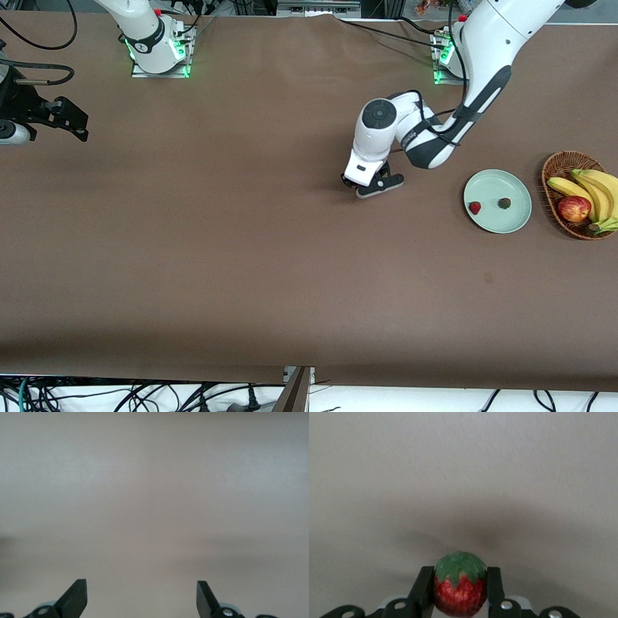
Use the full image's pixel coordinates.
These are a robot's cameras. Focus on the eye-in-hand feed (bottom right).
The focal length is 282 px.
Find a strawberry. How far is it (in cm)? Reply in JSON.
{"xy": [460, 593], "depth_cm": 13.4}
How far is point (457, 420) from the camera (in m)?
0.175
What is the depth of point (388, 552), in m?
0.183
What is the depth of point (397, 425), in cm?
17.6
